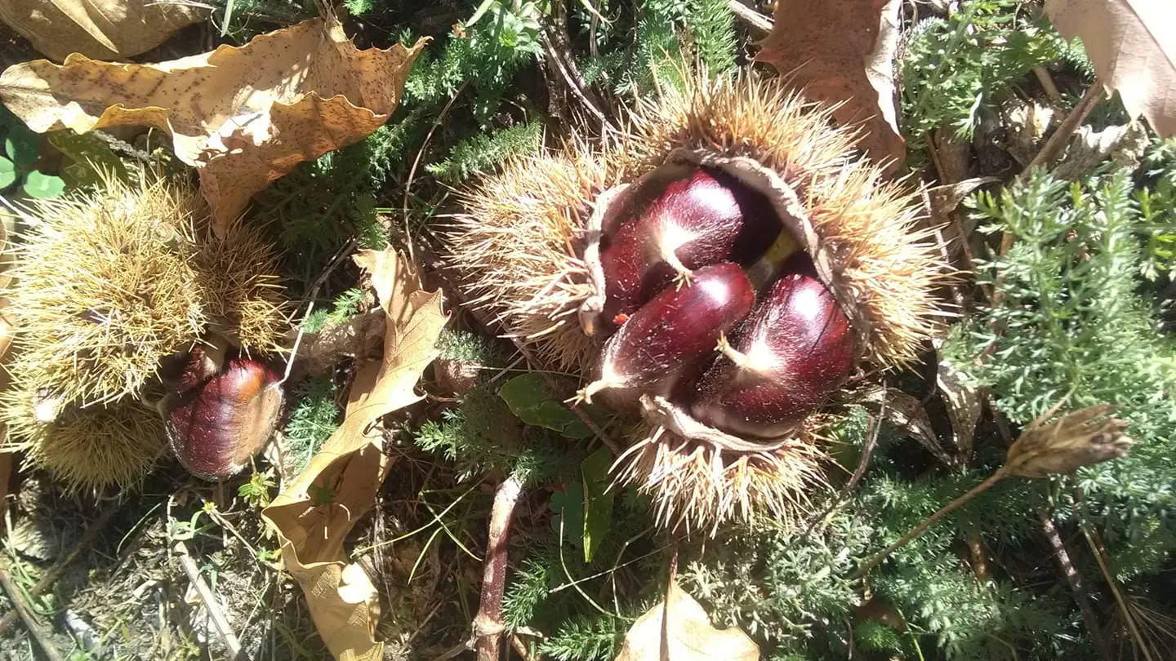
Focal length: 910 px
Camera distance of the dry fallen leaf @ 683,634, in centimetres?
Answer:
about 18.6cm
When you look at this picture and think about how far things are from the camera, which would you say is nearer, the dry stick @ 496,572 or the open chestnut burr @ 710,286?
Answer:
the open chestnut burr
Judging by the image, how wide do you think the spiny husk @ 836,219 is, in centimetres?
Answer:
about 9.1cm
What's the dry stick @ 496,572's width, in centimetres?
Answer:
about 0.5cm
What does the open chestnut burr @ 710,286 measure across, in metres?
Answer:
about 0.087m
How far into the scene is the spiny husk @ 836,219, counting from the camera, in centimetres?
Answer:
about 16.3cm
